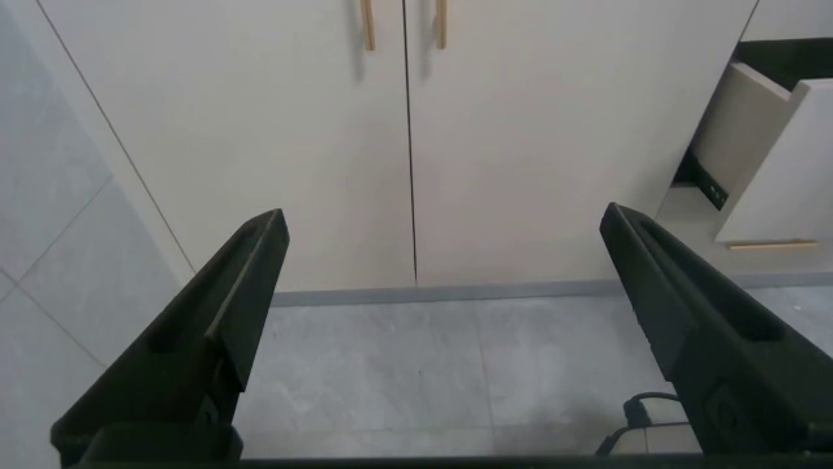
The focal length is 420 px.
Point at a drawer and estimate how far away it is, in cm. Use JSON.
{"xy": [762, 145], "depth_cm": 51.0}
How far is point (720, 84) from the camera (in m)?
0.580
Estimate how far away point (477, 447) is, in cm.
72.3
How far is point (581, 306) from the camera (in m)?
0.931
